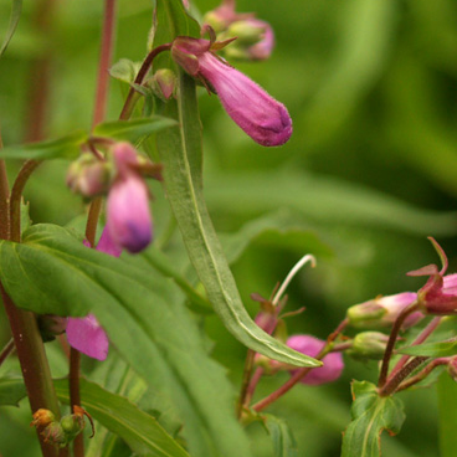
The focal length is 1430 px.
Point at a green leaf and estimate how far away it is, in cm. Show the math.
Pixel: (201, 227)
Edge pixels: (179, 71), (273, 359)
Size in pixels = sqrt((273 - 179)**2 + (359 - 71)**2) = 303 px
True size ~ 4.7 cm
Depth = focal length * true size / size in pixels = 1430 * 4.7 / 303 = 22.2 cm
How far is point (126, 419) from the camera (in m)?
0.233
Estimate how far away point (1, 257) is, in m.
0.216
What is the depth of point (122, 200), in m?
0.204
